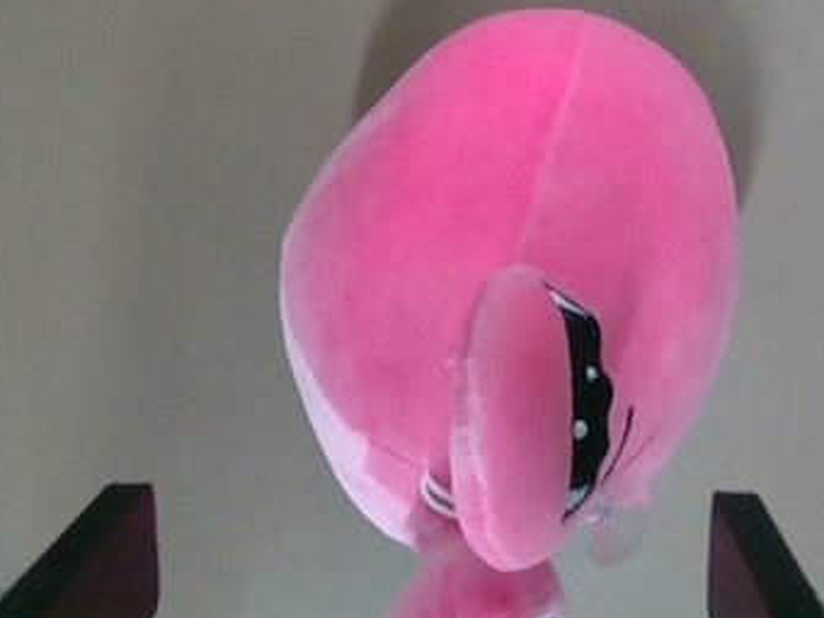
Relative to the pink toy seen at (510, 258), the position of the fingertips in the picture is lower.
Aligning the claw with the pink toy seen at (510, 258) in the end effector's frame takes 1 cm right and 4 cm up.
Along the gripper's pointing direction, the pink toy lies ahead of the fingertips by 8 cm.
